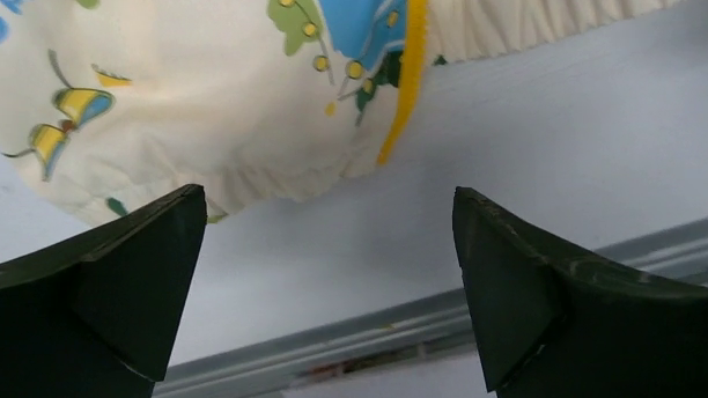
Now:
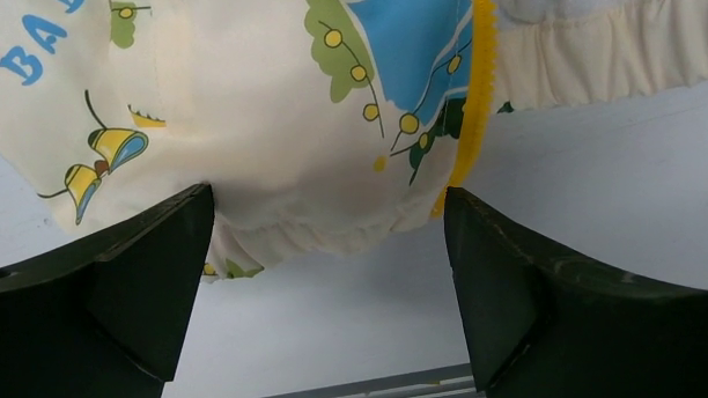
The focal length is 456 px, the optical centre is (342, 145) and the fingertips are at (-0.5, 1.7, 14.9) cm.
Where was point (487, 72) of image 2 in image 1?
[421, 27]
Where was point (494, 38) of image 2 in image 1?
out of view
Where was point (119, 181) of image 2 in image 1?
[86, 137]
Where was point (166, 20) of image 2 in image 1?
out of view
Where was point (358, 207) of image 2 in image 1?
[311, 150]
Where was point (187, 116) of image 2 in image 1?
[152, 74]
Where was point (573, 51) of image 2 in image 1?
[491, 7]
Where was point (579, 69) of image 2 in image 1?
[496, 23]
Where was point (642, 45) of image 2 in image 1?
out of view
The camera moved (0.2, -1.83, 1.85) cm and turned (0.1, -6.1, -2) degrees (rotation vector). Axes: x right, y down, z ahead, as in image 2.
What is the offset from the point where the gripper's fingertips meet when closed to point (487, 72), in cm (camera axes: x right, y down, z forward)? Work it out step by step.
Same point in image 1: (421, 27)
Lens distortion: small
Without the rotation = (421, 27) rotated by (-0.1, 6.1, 2) degrees = (476, 29)
Shift in y = 29 - 72 = -43 px
Pixels from centre = 29 - 145 = -116 px
Depth = (focal length · move down - pixels from centre · move ahead) / shift = (456 · (-1.83) - (-116) · 1.85) / (-43) = (-834.48 - (-214.6)) / (-43) = -619.88 / (-43) = 14.4 cm
Right of the camera = (x - centre x) · depth / focal length = (487 - 342) · 14.4 / 456 = 4.6 cm
Down from the camera = (y - centre y) · depth / focal length = (72 - 145) · 14.4 / 456 = -2.3 cm
From the fingertips = (right, down, depth) - fingertips = (4.6, -2.3, 14.4) - (-0.5, 1.7, 14.9) = (5.1, -4.0, -0.5) cm
Between the fingers? no
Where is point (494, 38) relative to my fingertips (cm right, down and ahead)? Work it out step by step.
Same point in image 1: out of view, so can't triangulate
Depth ≈ 13.2 cm
Right of the camera = (x - centre x) · depth / focal length = (494 - 342) · 13.2 / 456 = 4.4 cm
Down from the camera = (y - centre y) · depth / focal length = (38 - 145) · 13.2 / 456 = -3.1 cm
From the fingertips = (right, down, depth) - fingertips = (4.4, -3.1, 13.2) - (-0.5, 1.7, 14.9) = (4.9, -4.8, -1.7) cm
Between the fingers? no
